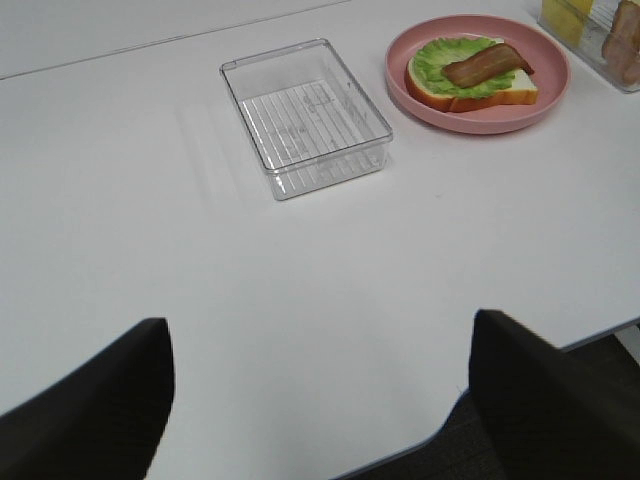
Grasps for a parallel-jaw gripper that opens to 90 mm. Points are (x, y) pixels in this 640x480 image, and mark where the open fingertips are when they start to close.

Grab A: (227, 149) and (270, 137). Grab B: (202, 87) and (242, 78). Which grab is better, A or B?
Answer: A

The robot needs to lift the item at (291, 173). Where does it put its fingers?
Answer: [[331, 107], [370, 91]]

